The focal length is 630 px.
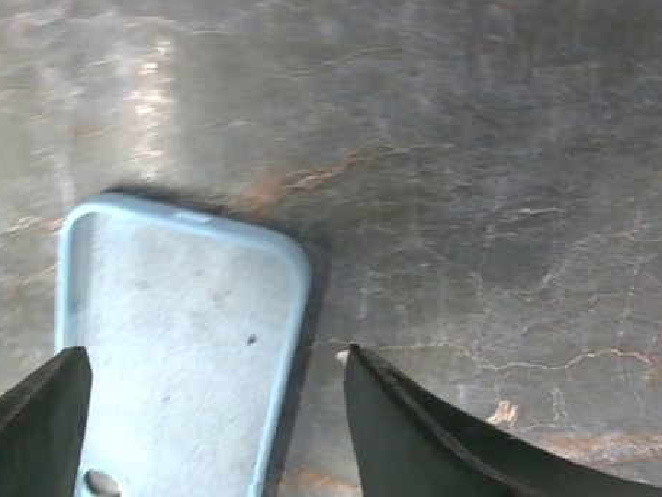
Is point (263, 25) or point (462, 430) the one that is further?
point (263, 25)

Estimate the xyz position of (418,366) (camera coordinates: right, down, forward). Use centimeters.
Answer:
(2.5, 3.5, 19.0)

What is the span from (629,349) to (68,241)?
0.160m

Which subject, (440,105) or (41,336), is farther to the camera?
(41,336)

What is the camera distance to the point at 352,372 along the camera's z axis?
0.145 m

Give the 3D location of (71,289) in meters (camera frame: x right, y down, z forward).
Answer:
(-0.083, 0.013, 0.191)

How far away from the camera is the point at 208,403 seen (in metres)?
0.203

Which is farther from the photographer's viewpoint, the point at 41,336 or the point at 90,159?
the point at 41,336

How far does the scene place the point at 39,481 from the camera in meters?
0.098

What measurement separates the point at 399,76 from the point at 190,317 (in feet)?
0.306

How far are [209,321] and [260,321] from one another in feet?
0.055

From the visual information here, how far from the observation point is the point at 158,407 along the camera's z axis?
8.15 inches

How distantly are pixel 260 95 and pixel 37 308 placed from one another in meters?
0.109

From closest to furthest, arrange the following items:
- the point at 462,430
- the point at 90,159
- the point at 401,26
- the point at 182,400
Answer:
the point at 462,430
the point at 401,26
the point at 90,159
the point at 182,400

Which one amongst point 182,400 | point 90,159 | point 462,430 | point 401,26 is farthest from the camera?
point 182,400

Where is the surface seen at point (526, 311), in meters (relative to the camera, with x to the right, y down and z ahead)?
(0.052, 0.018, 0.180)

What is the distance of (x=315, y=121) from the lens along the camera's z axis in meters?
0.171

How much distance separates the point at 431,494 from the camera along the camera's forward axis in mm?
90

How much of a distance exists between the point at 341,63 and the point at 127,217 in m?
0.074

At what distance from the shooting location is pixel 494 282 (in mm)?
179

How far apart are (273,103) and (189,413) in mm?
106

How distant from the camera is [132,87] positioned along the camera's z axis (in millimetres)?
174

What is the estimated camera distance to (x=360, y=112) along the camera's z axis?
0.168 meters
